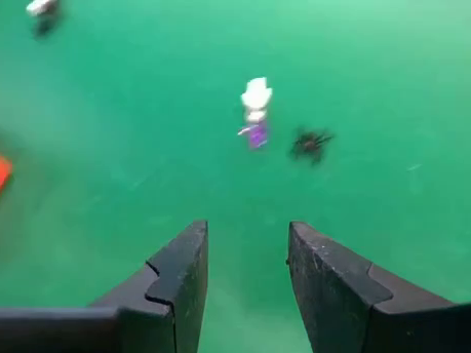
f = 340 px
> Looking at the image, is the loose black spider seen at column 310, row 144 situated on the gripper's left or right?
Right
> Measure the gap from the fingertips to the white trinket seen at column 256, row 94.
Roughly 18.5cm
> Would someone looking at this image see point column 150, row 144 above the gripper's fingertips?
Yes
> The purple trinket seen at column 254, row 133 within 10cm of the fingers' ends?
No
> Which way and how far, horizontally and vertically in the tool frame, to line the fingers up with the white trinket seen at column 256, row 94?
Right by 1.5cm / up by 2.7cm
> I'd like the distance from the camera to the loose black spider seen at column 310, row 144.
Roughly 25.4cm
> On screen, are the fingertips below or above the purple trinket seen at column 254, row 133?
Below
